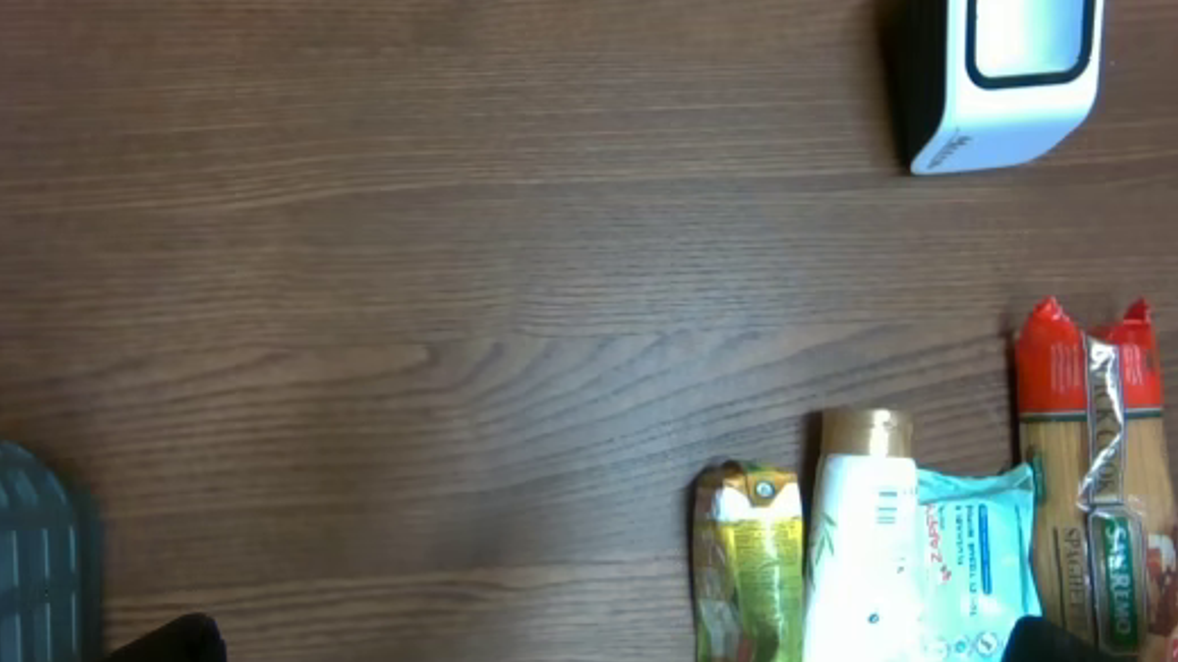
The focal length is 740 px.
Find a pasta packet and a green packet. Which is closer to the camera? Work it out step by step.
Pasta packet: pixel (1088, 375), depth ≈ 40.3 cm
Green packet: pixel (746, 495), depth ≈ 36.2 cm
Comparison: 36.2 < 40.3
Answer: green packet
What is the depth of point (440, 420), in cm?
40.3
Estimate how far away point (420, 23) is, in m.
0.422
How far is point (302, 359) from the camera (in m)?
0.398
